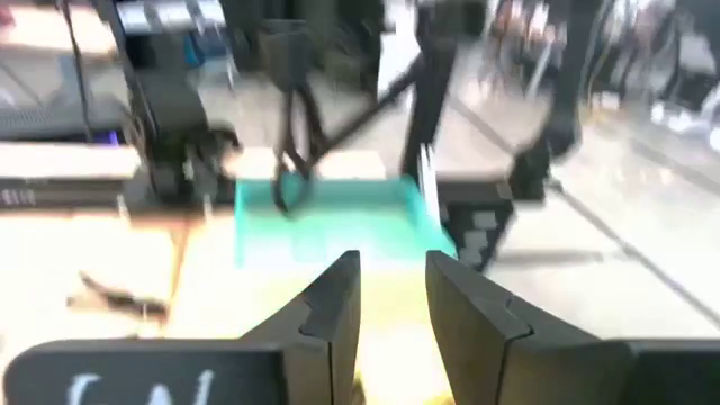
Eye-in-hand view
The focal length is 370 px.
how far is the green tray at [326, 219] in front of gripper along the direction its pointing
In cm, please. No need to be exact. Approximately 42 centimetres.
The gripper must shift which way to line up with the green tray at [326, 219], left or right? My answer: left.
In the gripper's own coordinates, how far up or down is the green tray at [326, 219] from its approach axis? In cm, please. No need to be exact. Go 15 centimetres down.
